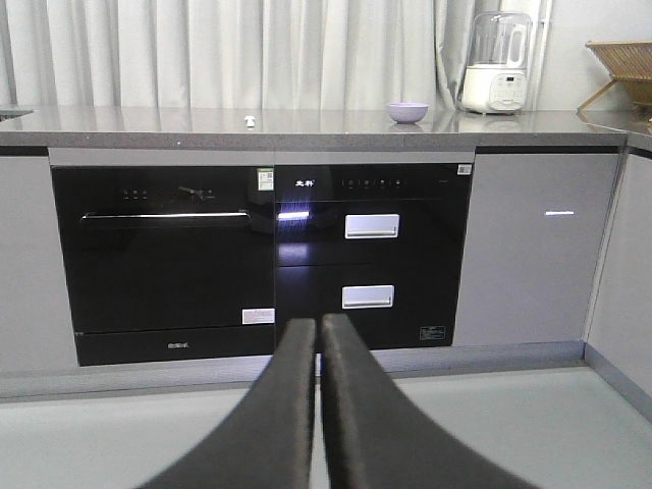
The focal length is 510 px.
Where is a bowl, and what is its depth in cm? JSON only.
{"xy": [405, 112], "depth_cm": 155.5}
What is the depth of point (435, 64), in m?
1.990
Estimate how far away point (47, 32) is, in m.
1.827
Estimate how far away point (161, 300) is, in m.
1.487
